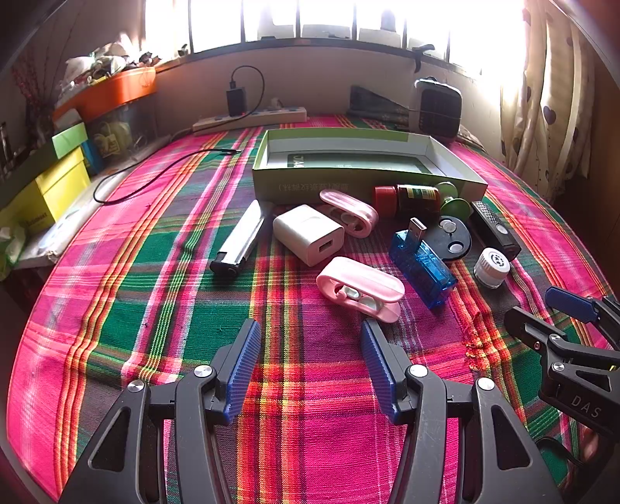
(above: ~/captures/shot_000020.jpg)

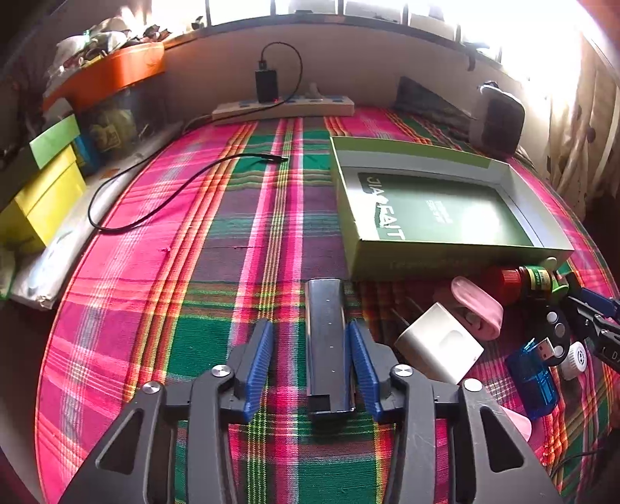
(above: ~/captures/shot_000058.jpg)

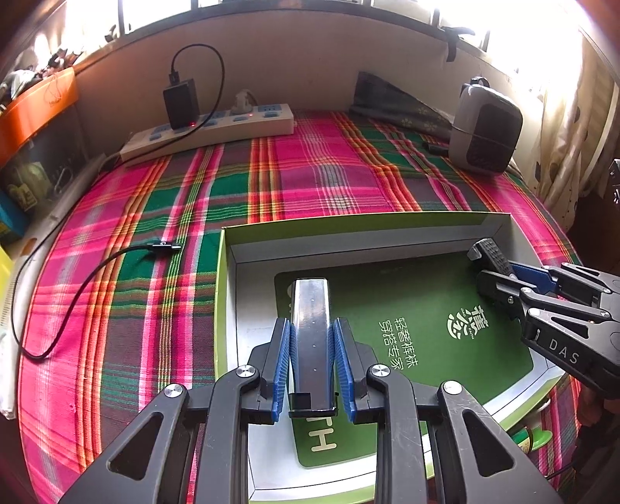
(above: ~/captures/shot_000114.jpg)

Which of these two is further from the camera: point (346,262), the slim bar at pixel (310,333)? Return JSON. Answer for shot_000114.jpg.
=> {"estimate": "point (346,262)"}
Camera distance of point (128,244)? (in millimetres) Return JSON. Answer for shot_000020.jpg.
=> {"estimate_mm": 179}
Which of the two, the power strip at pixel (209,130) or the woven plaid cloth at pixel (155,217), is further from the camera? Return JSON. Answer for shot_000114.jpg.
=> {"estimate": "power strip"}
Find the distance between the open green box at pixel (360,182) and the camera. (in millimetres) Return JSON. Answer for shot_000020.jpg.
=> {"estimate_mm": 192}
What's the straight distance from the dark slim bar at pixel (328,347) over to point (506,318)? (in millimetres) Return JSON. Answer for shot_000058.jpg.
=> {"estimate_mm": 133}
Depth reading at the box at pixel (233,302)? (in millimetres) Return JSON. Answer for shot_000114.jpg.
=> {"estimate_mm": 133}
